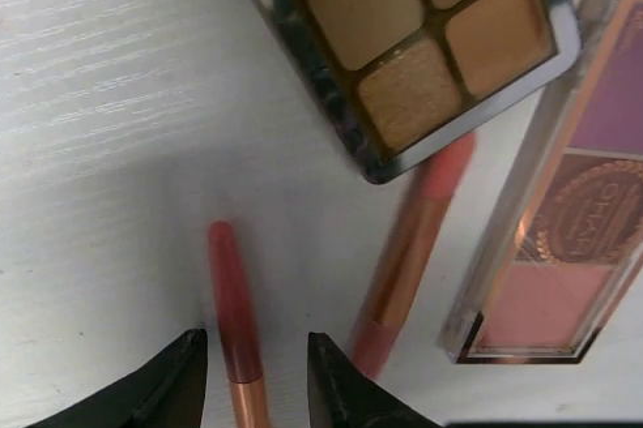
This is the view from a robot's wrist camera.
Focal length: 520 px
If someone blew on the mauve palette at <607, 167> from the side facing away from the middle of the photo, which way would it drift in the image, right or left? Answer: left
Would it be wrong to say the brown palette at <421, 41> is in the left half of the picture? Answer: yes
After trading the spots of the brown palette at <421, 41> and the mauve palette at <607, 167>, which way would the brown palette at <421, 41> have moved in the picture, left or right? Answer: right
